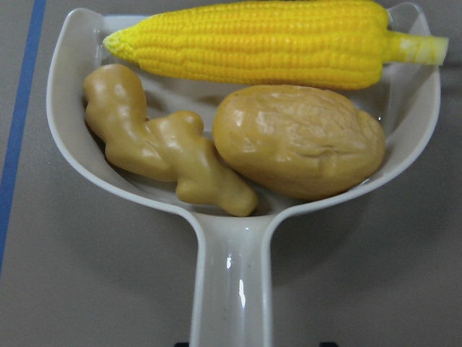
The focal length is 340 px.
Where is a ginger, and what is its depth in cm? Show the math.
Location: (166, 148)
Edges: (83, 91), (255, 206)
Size in pixels = sqrt((255 - 83)**2 + (206 - 91)**2) = 207 px
Actual size ~ 12.7 cm
Distance from the camera = focal length * actual size / size in pixels = 340 * 12.7 / 207 = 20.9 cm
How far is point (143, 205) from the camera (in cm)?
21.8
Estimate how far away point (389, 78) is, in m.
0.231
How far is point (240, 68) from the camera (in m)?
0.198
